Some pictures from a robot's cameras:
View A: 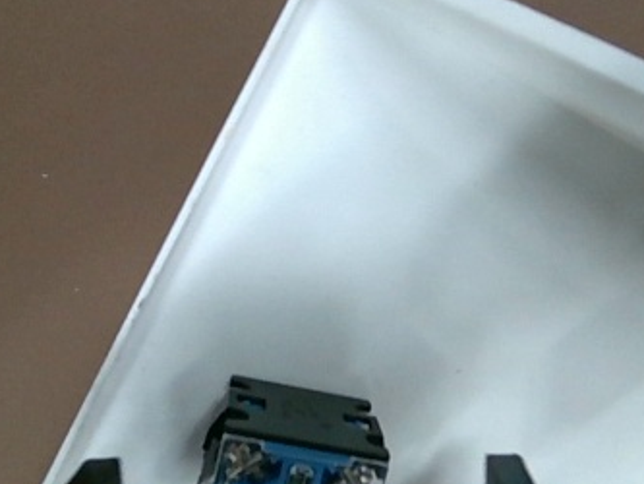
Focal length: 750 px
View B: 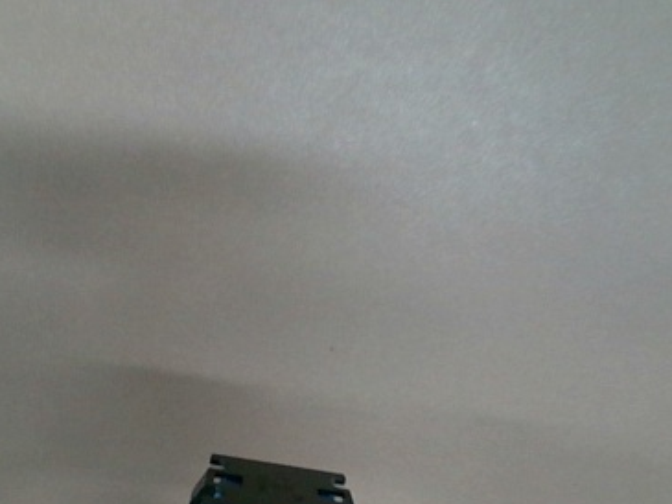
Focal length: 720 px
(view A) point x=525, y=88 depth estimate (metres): 0.151
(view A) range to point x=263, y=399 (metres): 0.167
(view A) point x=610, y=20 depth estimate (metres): 0.360
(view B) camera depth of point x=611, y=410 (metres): 0.252
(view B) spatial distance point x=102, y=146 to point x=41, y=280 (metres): 0.048
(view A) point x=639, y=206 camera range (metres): 0.163
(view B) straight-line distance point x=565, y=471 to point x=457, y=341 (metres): 0.066
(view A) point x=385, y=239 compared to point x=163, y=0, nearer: point x=385, y=239
